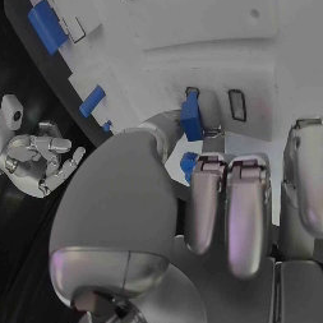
Which one is less deep in the scene, pixel (289, 55) or pixel (191, 114)? Pixel (289, 55)
Depth-wise, which is further back, pixel (278, 1) or the small blue peg @ (191, 114)? The small blue peg @ (191, 114)
Please estimate how far the small blue peg @ (191, 114) lies from pixel (288, 116). A rough figure will do. 7 cm
Range to pixel (288, 116)? A rough figure will do. 10 cm
Depth of pixel (78, 88) from the viewer? A rough figure will do. 28 cm
Estimate the distance between the camera and pixel (259, 60). A rough figure will do. 8 cm
